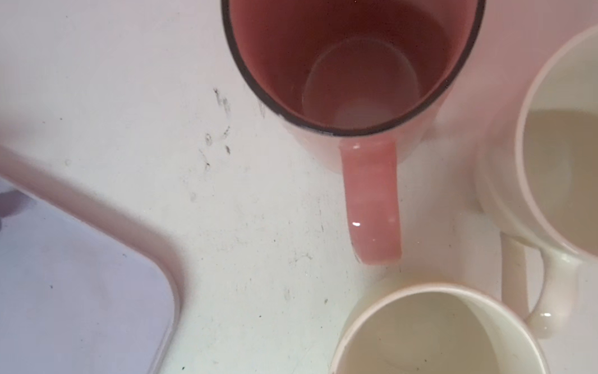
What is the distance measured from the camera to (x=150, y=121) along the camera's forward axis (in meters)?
0.270

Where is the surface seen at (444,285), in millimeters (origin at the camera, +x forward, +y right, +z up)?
(132, 54, -34)

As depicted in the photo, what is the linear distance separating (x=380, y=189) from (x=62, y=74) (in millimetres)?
252

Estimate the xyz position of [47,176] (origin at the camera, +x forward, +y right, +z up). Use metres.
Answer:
(0.281, -0.170, 0.004)

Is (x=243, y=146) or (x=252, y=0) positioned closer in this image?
(x=252, y=0)

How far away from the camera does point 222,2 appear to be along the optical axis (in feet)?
0.454

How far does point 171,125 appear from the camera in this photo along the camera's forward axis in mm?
267

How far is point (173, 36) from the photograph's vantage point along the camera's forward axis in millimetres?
272

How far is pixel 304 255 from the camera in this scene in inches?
9.52

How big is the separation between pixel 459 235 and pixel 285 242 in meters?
0.111

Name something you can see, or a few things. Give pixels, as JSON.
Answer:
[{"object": "pink ghost-print mug", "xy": [351, 15]}]

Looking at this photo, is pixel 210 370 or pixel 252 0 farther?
pixel 210 370

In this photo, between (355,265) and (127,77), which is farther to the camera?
(127,77)

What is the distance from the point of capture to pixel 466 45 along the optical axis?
4.75 inches

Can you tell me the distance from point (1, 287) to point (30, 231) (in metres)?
0.043

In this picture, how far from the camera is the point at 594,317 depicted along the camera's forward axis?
0.670 ft

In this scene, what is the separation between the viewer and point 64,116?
0.927 ft

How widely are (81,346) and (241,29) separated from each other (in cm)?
23.5
